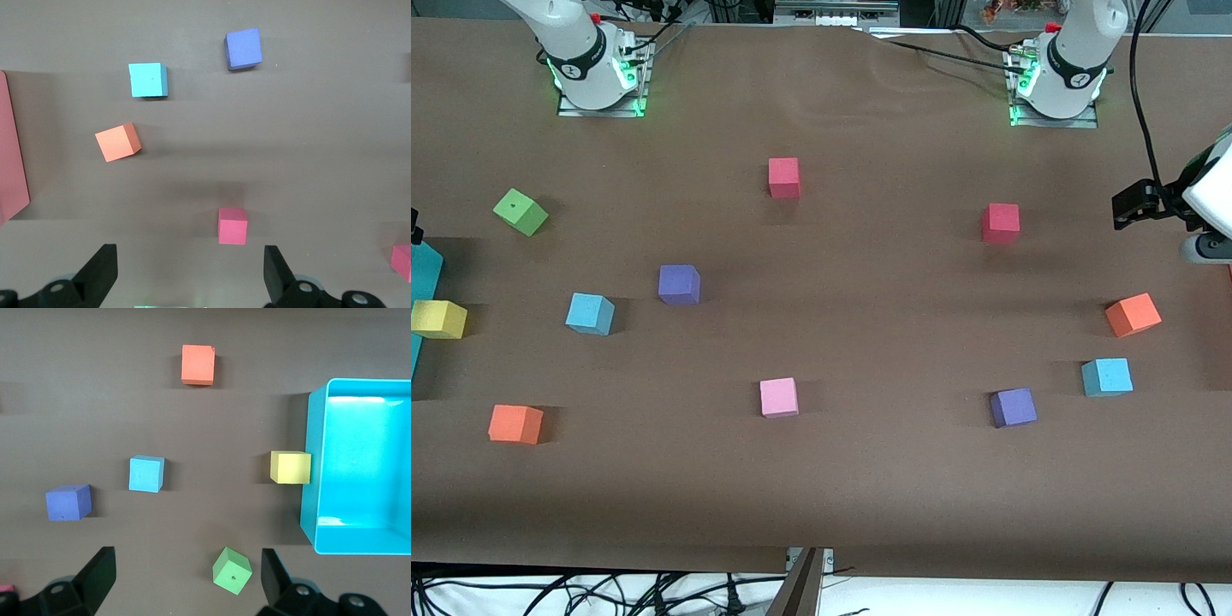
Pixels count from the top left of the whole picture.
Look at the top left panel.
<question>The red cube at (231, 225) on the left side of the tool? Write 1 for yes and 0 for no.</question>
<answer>0</answer>
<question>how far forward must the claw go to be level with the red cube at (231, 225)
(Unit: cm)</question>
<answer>Approximately 35.9 centimeters.</answer>
